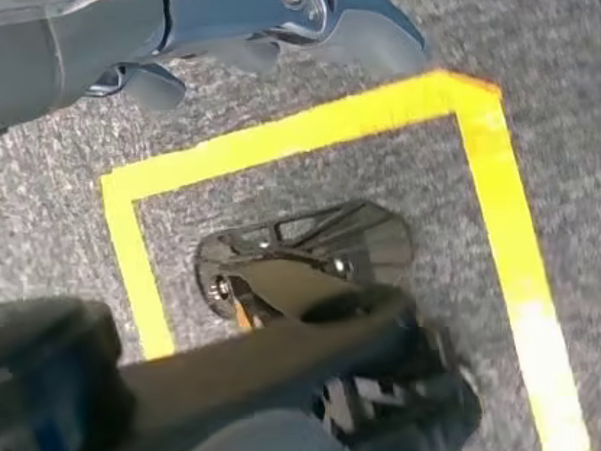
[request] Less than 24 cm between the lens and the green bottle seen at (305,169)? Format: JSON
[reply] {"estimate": null}
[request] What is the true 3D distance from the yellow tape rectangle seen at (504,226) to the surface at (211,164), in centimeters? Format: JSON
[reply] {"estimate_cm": 26.1}
